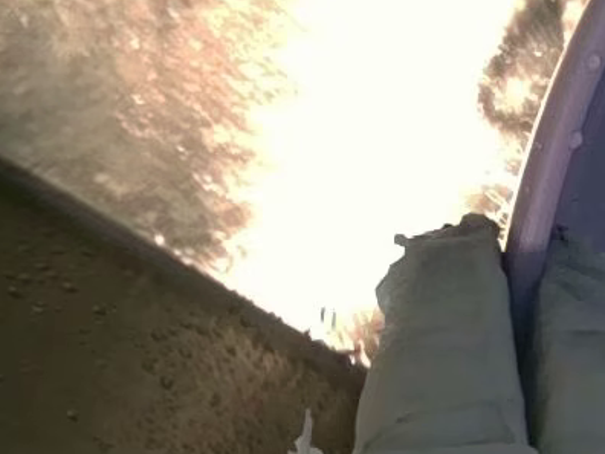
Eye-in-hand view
Q1. Depth estimate for the point at <320, 75>, please. Roughly is fine. Answer in a sentence.
A1. Seen from the camera, the point at <320, 75> lies at a depth of 470 millimetres.

Q2. Depth estimate for the point at <278, 418>, please. Roughly is fine. Answer in a sentence.
A2. Seen from the camera, the point at <278, 418> lies at a depth of 445 millimetres.

Q3. Depth estimate for the point at <466, 147>, please. Roughly is fine. Answer in a sentence.
A3. Seen from the camera, the point at <466, 147> lies at a depth of 461 millimetres.

Q4. Depth estimate for the point at <272, 214>, please. Roughly is fine. Answer in a sentence.
A4. Seen from the camera, the point at <272, 214> lies at a depth of 490 millimetres.

Q5. Depth estimate for the point at <277, 382>, please. Roughly is fine. Answer in a sentence.
A5. Seen from the camera, the point at <277, 382> lies at a depth of 468 millimetres.

Q6. Depth estimate for the point at <427, 9>, please. Roughly is fine. Answer in a sentence.
A6. Seen from the camera, the point at <427, 9> lies at a depth of 452 millimetres.

